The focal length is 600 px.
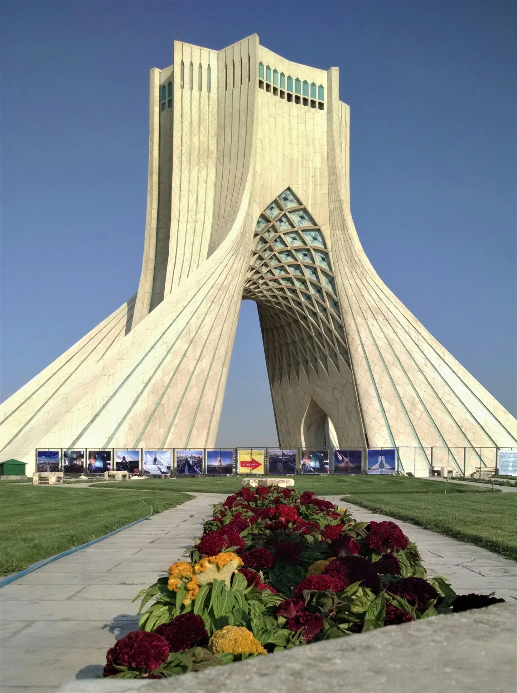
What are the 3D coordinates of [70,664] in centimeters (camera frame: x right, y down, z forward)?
(-83, 140, 263)

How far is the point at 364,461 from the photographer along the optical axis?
26.0 m

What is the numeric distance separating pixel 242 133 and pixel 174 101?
4141mm

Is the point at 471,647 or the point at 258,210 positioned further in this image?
the point at 258,210

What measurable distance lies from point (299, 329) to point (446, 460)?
45.8 ft

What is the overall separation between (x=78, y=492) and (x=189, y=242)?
17.9m

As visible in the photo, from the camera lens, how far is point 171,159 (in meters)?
32.1

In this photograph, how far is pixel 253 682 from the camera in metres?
1.14

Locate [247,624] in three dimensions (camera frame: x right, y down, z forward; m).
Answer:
(-0.05, 1.19, 2.55)

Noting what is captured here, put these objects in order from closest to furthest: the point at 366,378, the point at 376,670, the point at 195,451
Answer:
the point at 376,670, the point at 195,451, the point at 366,378

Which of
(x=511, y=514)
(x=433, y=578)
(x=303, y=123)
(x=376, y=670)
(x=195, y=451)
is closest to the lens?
(x=376, y=670)

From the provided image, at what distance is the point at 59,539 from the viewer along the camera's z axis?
651cm

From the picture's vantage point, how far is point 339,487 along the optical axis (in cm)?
1702

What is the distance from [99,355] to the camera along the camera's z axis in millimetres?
27625

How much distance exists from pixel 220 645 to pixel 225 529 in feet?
6.97

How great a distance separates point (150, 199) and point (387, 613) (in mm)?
31491

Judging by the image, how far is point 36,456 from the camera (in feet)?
65.9

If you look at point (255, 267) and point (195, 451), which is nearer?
point (195, 451)

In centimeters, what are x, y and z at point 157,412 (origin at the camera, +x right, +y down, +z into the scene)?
(-378, 246, 2227)

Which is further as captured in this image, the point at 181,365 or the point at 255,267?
the point at 255,267

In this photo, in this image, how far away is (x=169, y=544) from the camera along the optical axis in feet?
21.2

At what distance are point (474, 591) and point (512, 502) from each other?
8.82 m

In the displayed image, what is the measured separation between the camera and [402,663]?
1202mm
